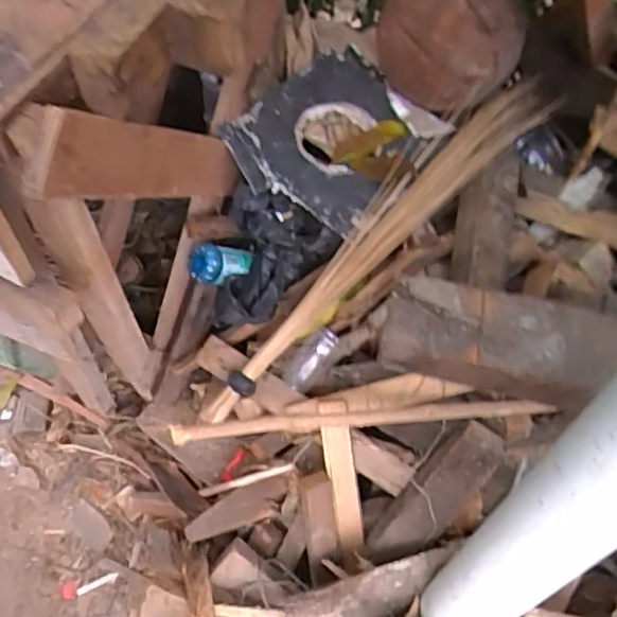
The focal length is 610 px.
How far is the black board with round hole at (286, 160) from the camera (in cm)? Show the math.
Edges: (252, 192), (386, 85)
True span ≈ 27.5 cm
Span in the image = √((386 - 252)² + (192 - 85)²) = 171 px
Distance = focal length · true span / span in the image = 610 · 27.5 / 171 = 98.1 cm
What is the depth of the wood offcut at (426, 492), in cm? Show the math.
Edges: (487, 427), (374, 563)
True span ≈ 24.5 cm
Span in the image = √((487 - 374)² + (563 - 427)²) = 177 px
Distance = focal length · true span / span in the image = 610 · 24.5 / 177 = 84.4 cm
